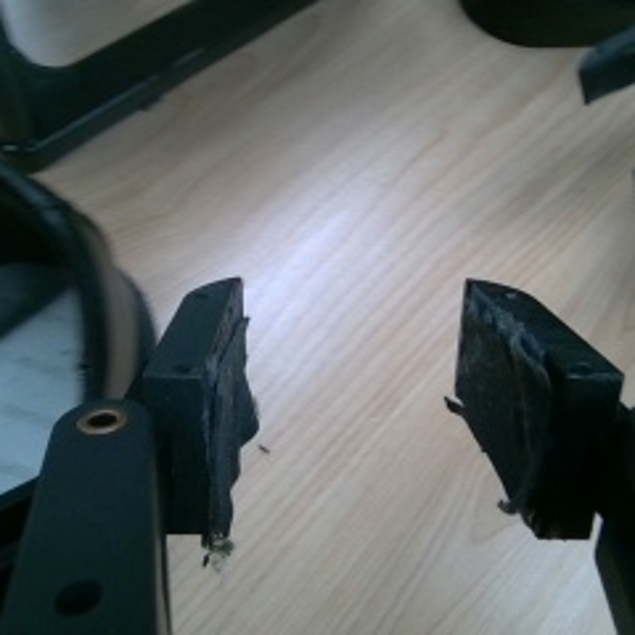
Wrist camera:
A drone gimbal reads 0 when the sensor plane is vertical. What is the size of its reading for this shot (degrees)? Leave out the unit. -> 63
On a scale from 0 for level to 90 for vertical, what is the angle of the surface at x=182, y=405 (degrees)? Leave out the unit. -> 37
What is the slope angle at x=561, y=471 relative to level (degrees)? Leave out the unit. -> 47
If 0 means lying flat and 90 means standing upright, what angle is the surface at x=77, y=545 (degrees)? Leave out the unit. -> 45
